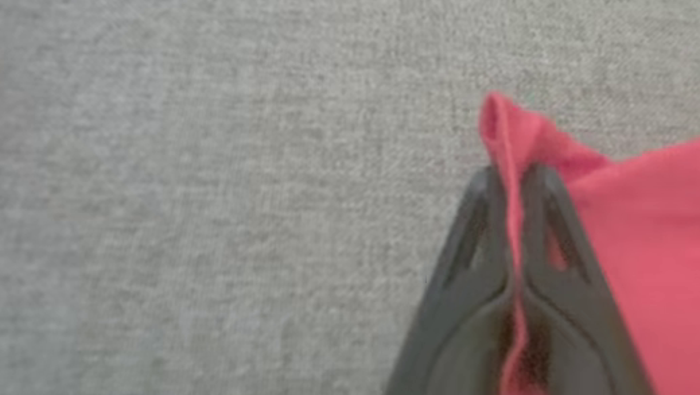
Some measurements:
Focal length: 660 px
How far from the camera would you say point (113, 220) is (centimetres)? Approximately 10.6 centimetres.
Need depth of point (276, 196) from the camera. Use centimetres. Approximately 10.7 centimetres.
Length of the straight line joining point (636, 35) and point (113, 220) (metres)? Approximately 0.099 metres.
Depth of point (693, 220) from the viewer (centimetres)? Approximately 10.1 centimetres.
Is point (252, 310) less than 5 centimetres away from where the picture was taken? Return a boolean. False
